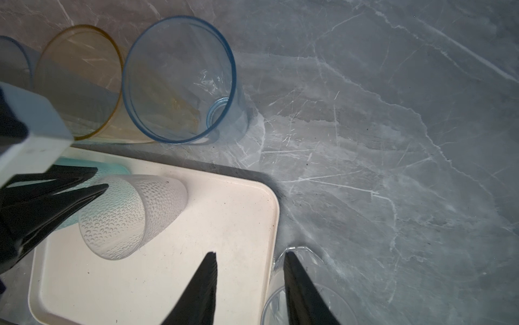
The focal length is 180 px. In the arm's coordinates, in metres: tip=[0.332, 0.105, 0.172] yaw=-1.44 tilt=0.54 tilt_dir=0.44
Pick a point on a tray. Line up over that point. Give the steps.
Tray: at (85, 289)
Going straight down, the gripper lands at: (271, 202)
Gap right in the image ≈ -0.302 m
Gap up in the image ≈ -0.139 m
Image right, in the arm's axes = (cos(yaw), sin(yaw)) = (cos(-1.44), sin(-1.44)) = (0.130, -0.991)
Image up, in the arm's axes = (-sin(yaw), cos(yaw)) = (0.991, 0.130)
Move = gap right × image right + gap up × image up = -0.302 × (0.130, -0.991) + (-0.139) × (0.991, 0.130) = (-0.177, 0.281) m
New position = tip + move = (0.332, 0.105) + (-0.177, 0.281) = (0.155, 0.386) m
Distance to move = √((-0.177)² + 0.281²) = 0.332 m
Lined up before the move (within 0.02 m)? 0.332 ≥ 0.02, so no
